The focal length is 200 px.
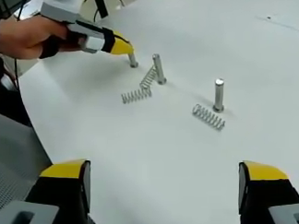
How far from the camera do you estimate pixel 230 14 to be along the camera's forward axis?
45.9 cm

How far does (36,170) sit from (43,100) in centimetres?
17.4

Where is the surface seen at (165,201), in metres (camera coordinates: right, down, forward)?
(0.018, 0.110, 0.220)

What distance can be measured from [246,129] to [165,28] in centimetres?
34.3

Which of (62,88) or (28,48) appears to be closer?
(28,48)

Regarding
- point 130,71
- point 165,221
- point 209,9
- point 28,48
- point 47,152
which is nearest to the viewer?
point 165,221

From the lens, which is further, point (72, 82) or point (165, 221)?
point (72, 82)

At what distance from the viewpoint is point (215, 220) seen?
190 millimetres

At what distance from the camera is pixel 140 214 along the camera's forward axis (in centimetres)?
21.6

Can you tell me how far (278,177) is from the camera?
0.257 feet

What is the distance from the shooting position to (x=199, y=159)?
244 mm

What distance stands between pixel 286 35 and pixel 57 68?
583 mm

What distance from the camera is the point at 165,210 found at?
0.698ft

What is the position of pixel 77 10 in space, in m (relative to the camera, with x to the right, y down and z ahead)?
(-0.114, -0.151, 0.256)

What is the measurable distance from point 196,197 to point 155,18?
48.3cm

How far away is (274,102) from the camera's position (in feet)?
0.86

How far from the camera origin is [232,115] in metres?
0.27
